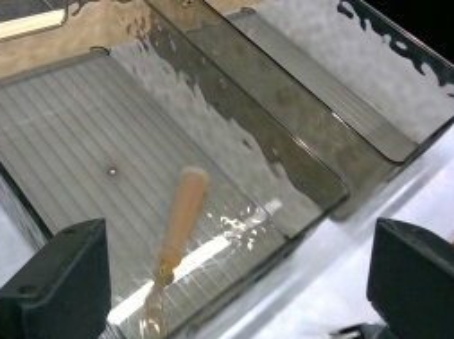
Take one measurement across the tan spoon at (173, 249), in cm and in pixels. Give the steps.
True size ≈ 12.3 cm
Edges: (149, 337), (196, 167)
Apparent size = sqrt((196 - 149)^2 + (337 - 167)^2) = 176 px
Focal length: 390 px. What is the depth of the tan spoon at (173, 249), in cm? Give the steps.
Depth = focal length * true size / apparent size = 390 * 12.3 / 176 = 27.3 cm
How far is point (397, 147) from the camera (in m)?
0.373
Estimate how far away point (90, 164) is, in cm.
28.6
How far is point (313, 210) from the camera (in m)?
0.255
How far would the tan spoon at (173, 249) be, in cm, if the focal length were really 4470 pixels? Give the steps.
Depth = focal length * true size / apparent size = 4470 * 12.3 / 176 = 312.4 cm
